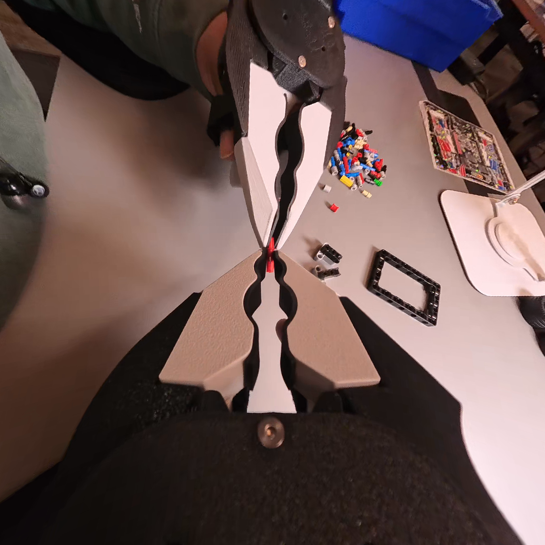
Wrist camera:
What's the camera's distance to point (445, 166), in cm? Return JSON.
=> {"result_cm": 38.3}
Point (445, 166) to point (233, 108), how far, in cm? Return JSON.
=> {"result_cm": 41.2}
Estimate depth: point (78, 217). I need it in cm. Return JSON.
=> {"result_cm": 18.7}
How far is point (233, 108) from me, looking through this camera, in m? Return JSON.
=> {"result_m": 0.127}
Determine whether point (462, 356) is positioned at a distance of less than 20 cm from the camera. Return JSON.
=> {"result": false}
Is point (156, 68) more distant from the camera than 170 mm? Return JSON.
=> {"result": true}
